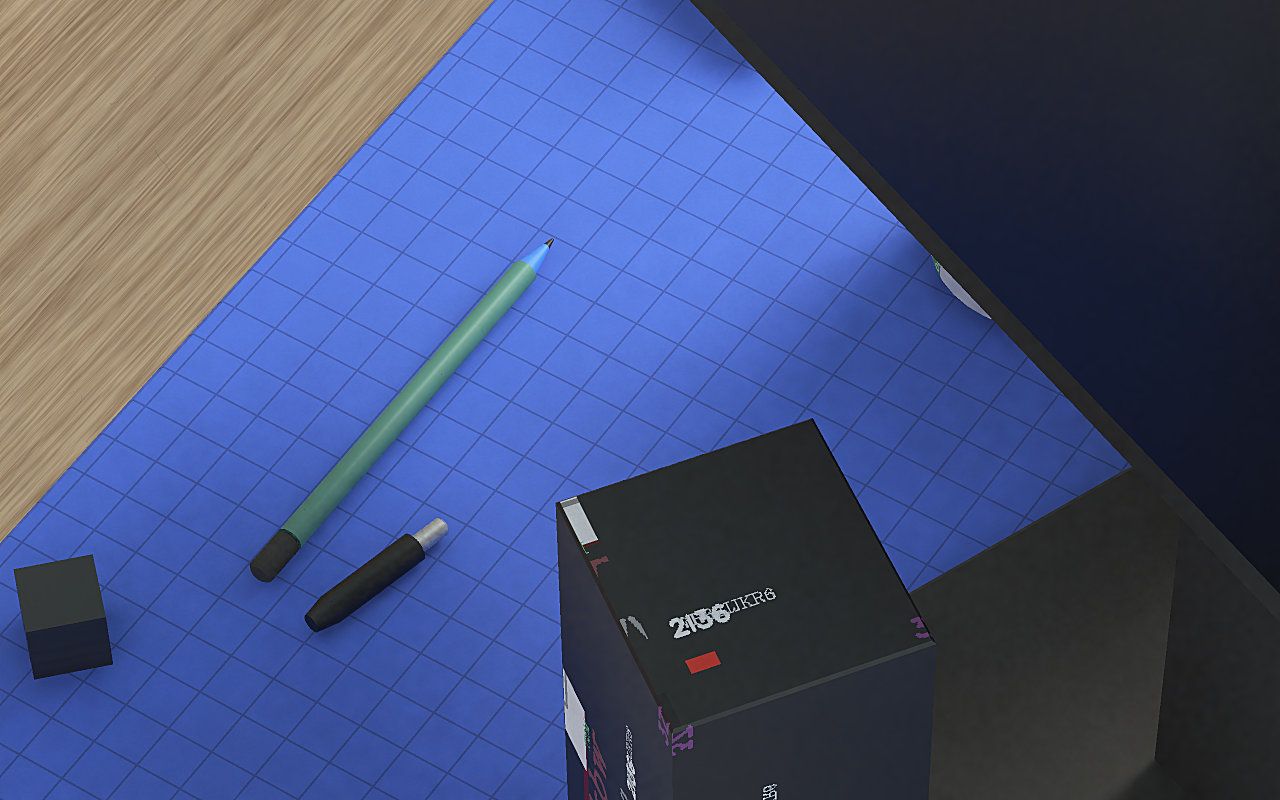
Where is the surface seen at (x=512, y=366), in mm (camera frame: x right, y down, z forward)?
(-36, -9, 1511)

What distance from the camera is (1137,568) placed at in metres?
1.451

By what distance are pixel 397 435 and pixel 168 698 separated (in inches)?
4.15

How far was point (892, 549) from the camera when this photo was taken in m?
1.469

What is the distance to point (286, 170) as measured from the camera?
2.250m

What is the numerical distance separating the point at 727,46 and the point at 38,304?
590 mm

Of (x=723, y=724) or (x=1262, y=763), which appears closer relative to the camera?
(x=723, y=724)

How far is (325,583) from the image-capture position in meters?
1.464

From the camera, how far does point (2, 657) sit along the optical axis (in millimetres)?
1450

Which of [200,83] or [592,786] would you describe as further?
[200,83]

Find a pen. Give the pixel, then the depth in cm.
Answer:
[397,416], 149.1 cm

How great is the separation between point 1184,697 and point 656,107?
0.288m

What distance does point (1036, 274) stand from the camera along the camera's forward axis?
4.304ft

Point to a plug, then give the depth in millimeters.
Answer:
(374, 576), 1455 millimeters

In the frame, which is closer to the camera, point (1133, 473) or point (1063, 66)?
point (1063, 66)

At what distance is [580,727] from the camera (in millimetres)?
1292

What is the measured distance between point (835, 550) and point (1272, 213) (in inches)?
5.05

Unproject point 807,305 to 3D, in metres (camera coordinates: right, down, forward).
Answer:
(0.048, -0.027, 1.524)

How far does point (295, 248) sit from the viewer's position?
1.540 metres
